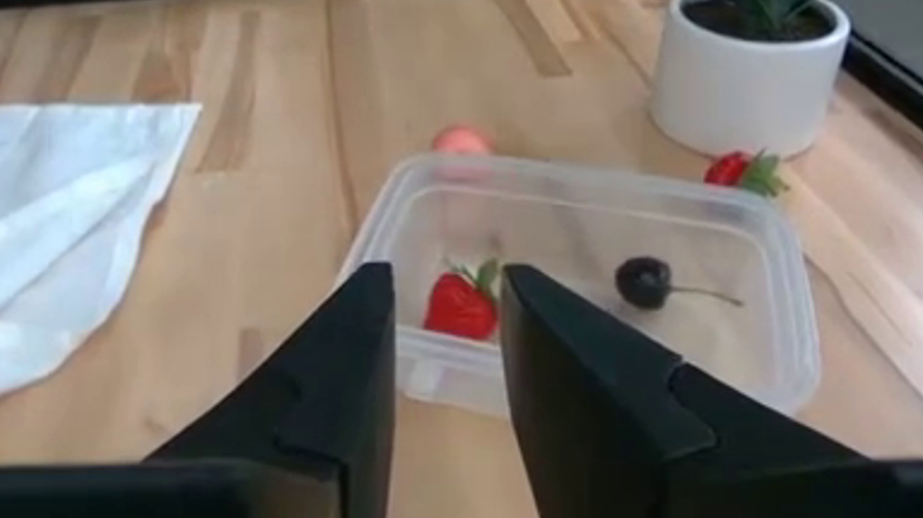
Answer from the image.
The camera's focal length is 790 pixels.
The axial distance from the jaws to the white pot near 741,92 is 33 cm.
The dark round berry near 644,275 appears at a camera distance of 35 cm.
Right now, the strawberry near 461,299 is 22 cm from the gripper tips.
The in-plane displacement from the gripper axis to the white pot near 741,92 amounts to 18 cm to the right and 6 cm down.
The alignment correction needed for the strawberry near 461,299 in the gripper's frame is 2 cm to the right and 11 cm down.
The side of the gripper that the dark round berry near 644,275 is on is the right.
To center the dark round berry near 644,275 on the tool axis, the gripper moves 10 cm to the right and 11 cm down.
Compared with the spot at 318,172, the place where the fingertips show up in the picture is lower.
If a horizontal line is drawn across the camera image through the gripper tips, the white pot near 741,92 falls above it.
